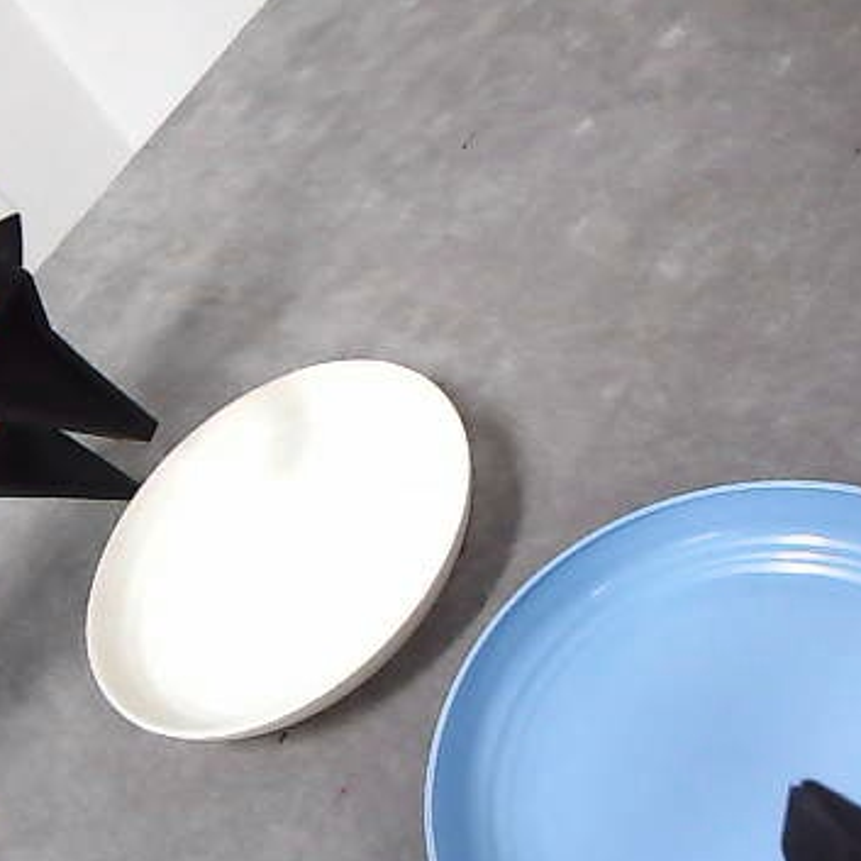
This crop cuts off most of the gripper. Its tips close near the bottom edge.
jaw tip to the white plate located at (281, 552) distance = 38.5 cm.
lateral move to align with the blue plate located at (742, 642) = Right by 11.9 cm.
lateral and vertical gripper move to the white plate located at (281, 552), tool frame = Left by 4.6 cm / down by 10.9 cm.
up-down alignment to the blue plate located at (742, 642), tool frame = Down by 8.6 cm.
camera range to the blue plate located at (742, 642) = 36.4 cm.
